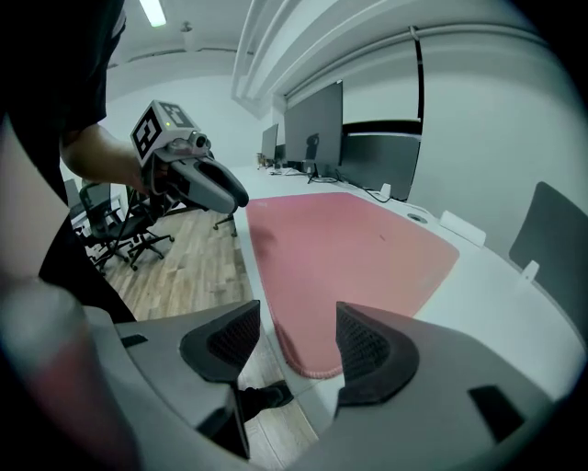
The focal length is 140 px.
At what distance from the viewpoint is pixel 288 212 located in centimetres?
34.5

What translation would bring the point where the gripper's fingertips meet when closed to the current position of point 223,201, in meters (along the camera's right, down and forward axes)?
(-0.085, -0.094, 0.056)

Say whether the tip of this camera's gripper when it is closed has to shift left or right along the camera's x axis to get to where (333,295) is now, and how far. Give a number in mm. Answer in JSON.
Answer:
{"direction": "right", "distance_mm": 48}

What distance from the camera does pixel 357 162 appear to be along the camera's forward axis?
602 mm

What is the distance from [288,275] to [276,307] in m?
0.046

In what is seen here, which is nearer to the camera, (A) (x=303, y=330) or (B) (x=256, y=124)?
(A) (x=303, y=330)

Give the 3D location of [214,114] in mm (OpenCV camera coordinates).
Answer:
(-1379, -2026, 1713)

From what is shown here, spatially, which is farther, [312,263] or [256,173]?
[256,173]

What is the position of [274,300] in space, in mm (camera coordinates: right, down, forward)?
(-23, 70, 136)

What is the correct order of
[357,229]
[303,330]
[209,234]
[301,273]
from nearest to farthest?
[303,330]
[301,273]
[357,229]
[209,234]

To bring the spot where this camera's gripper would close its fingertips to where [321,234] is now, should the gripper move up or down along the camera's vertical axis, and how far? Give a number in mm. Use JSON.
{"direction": "up", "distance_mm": 53}

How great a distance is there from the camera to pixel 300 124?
2.282 ft

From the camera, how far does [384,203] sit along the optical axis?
453 mm

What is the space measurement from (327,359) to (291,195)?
457 millimetres

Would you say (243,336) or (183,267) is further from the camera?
(183,267)

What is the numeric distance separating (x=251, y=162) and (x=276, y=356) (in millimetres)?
2817

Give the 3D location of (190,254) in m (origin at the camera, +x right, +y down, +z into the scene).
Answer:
(-1.167, 0.226, 1.317)

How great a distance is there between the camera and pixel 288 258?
0.640 ft

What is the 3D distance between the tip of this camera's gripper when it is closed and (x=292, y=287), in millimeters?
46

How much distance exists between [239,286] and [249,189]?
805 mm

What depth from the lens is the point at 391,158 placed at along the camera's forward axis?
0.447 meters

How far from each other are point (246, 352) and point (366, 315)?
78mm

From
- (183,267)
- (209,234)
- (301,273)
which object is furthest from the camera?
(209,234)

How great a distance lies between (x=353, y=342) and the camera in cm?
6.2

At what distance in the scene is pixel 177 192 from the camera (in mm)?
162

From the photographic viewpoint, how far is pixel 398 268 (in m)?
0.175

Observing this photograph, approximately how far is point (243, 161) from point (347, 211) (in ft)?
8.427
